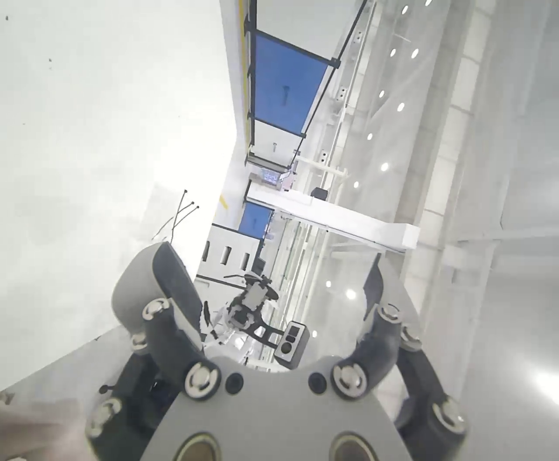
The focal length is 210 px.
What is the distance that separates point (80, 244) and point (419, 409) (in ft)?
1.016

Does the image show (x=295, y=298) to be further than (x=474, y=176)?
Yes

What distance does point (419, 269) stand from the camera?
3120 mm

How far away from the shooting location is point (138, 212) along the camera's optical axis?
0.309m

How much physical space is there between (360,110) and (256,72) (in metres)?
3.632

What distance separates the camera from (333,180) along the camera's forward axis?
5080 mm

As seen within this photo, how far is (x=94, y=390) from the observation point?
1513mm

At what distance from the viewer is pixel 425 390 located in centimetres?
6.6

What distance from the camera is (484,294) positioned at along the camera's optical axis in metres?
2.434

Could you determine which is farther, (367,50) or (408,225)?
(367,50)

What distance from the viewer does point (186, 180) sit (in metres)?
0.451

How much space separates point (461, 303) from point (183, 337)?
3.762 metres

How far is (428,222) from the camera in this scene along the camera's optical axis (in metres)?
3.123

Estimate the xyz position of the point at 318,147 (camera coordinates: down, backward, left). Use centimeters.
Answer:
(-227.3, -472.2, -103.3)

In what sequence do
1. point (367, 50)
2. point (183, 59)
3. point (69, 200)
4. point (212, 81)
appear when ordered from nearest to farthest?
point (69, 200)
point (183, 59)
point (212, 81)
point (367, 50)

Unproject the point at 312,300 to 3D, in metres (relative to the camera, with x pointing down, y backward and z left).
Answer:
(1.591, -5.530, -1.032)

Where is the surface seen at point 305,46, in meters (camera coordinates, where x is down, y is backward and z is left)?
(-2.079, -2.050, -0.313)

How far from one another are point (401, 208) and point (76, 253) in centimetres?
431.8

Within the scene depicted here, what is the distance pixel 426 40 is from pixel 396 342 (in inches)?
249.68

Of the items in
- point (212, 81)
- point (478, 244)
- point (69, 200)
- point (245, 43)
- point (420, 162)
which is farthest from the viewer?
point (420, 162)

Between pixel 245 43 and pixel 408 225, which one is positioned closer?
pixel 245 43

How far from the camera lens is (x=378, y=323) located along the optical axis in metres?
0.080

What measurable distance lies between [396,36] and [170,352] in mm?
7350
